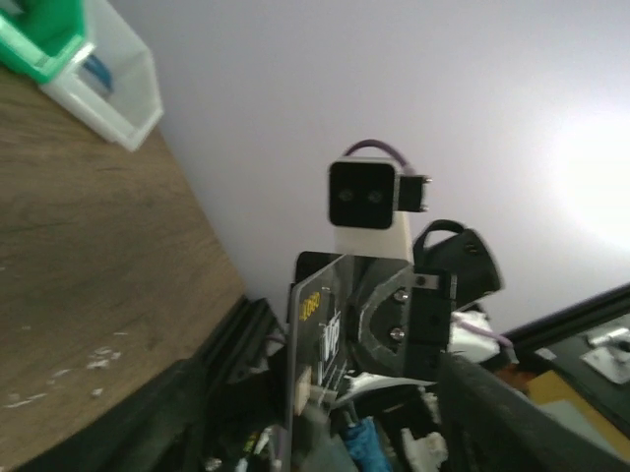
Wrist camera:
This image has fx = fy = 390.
Tell me the distance between the camera and the spot at 259,39. Measure in inches.
27.0
How far away does the spot at 194,163 sit from the point where this was shot (inches)?
28.6
farther from camera: the spot at 301,245 or the spot at 264,414?
spot at 301,245
From where the camera stands, is the spot at 21,177 or the spot at 503,295 closer?
spot at 21,177
Compute the depth of the spot at 479,34 in camera coordinates. Measure in inches.
25.9
From the spot at 503,295, how far is the spot at 21,177 (inches)?
30.1
